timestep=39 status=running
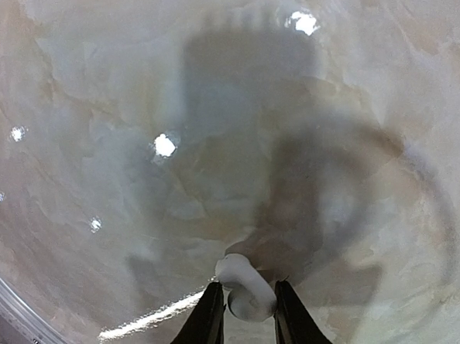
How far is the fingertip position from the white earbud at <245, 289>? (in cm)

The distance from the fingertips to the white earbud at <245, 289> is 1.2 centimetres.

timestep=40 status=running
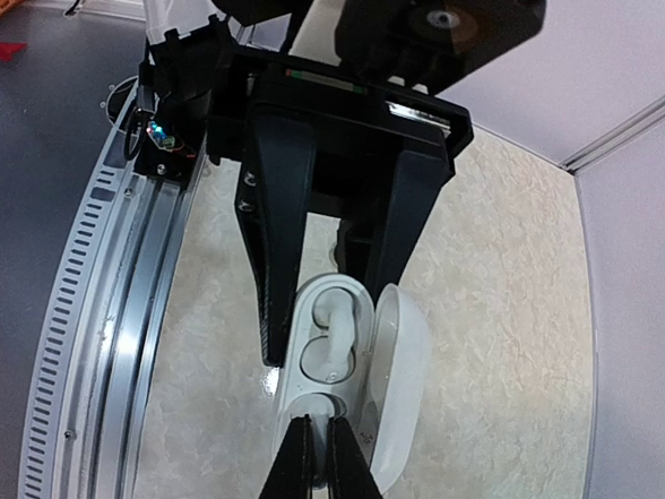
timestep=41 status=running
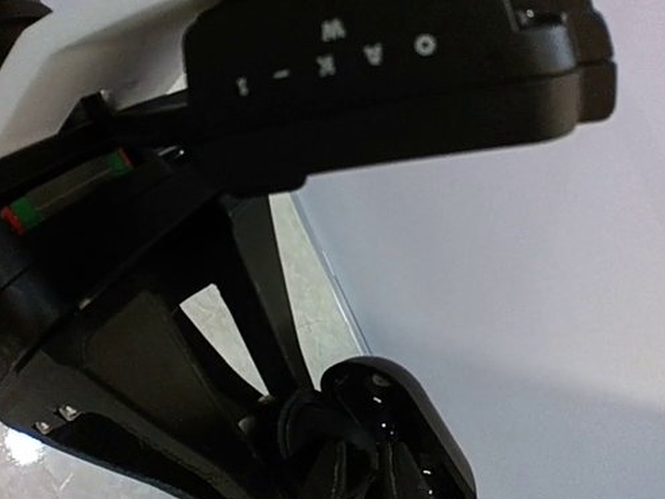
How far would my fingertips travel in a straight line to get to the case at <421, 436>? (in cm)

The gap between the jaw tips and the case at <421, 436> is about 1.8 centimetres.

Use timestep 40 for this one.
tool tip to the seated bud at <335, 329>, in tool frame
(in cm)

To land the fingertips on the seated bud at <335, 329>, translate the gripper 0.5 centimetres to the right, 2.0 centimetres up and 2.1 centimetres forward.

